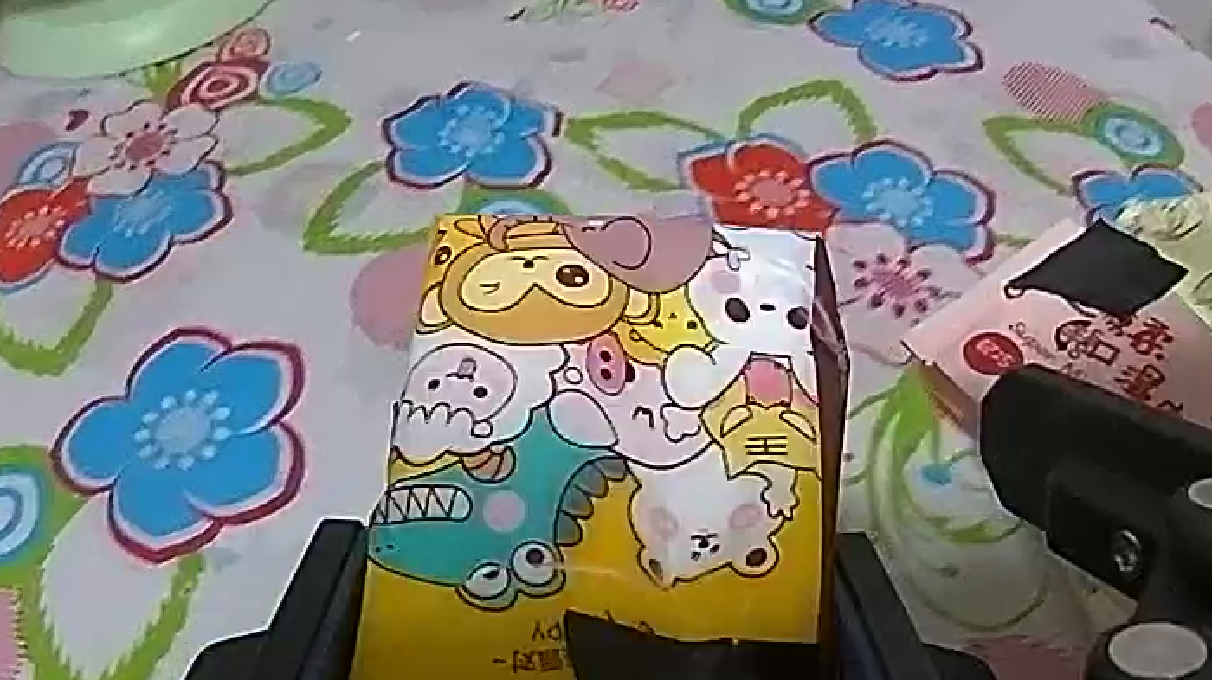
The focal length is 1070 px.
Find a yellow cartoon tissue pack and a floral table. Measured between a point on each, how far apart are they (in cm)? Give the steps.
Yellow cartoon tissue pack: pixel (601, 502), depth ≈ 10.7 cm
Floral table: pixel (264, 173), depth ≈ 42.1 cm
Gap across the image ≈ 14.7 cm
Depth gap = 42.1 − 10.7 = 31.4 cm
Distance = √(gap across the image² + depth gap²) = √(14.7² + 31.4²) = 34.7 cm
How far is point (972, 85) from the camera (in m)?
0.463
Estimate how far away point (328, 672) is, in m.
0.091
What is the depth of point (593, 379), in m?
0.117
